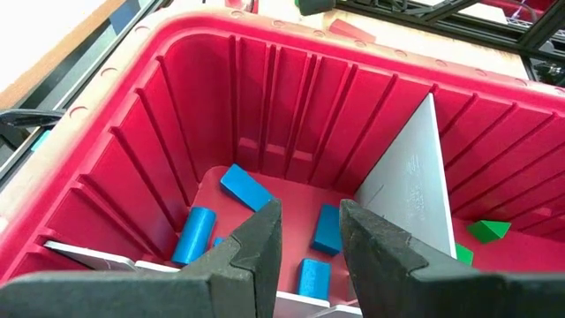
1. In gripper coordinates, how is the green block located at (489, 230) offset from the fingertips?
24.6cm to the right, 14.8cm down, 20.8cm forward.
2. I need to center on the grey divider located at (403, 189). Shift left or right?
Right.
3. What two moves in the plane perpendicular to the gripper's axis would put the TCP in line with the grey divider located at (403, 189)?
8.6cm to the right, 4.6cm down.
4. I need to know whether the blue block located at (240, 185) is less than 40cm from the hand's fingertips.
Yes.
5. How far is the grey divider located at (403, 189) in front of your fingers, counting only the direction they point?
11.6cm.
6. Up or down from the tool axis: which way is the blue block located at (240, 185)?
Down.
